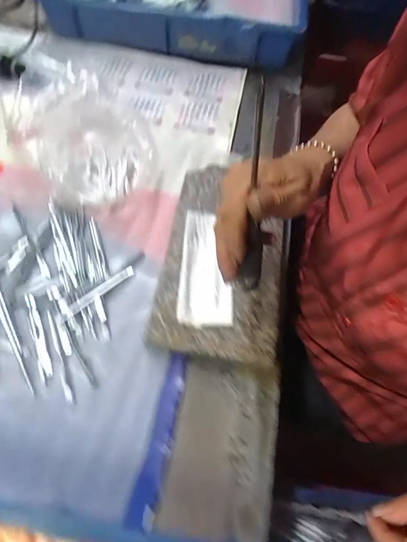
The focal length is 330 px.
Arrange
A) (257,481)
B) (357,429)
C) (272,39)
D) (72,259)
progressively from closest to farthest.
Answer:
(257,481), (72,259), (357,429), (272,39)

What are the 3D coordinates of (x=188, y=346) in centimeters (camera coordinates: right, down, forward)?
(-1.6, 7.8, 34.2)

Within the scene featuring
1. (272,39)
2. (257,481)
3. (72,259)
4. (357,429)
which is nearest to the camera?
(257,481)

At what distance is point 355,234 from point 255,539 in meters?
0.292

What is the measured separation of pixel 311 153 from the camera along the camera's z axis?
1.066 ft

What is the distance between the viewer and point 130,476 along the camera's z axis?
0.306 metres

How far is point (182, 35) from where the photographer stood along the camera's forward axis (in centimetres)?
54.2

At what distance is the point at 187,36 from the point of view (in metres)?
0.543

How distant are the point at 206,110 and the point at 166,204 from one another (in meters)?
0.187

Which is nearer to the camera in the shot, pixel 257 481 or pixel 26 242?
pixel 257 481

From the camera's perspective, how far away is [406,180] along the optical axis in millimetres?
249

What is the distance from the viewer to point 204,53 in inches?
22.01

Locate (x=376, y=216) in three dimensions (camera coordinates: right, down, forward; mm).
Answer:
(140, -44, 267)

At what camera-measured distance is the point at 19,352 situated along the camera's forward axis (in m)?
0.351

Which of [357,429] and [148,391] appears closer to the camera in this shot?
[148,391]

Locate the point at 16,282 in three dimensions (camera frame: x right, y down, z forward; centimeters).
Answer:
(-21.5, 1.3, 38.0)

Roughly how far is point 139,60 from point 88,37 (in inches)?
3.40

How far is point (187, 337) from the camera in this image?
1.121 ft

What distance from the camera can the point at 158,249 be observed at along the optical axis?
1.356 ft

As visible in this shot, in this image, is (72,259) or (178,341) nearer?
(178,341)

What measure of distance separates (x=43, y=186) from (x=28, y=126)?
0.088 metres

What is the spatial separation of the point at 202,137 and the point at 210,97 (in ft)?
0.280

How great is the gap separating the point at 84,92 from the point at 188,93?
0.565 feet
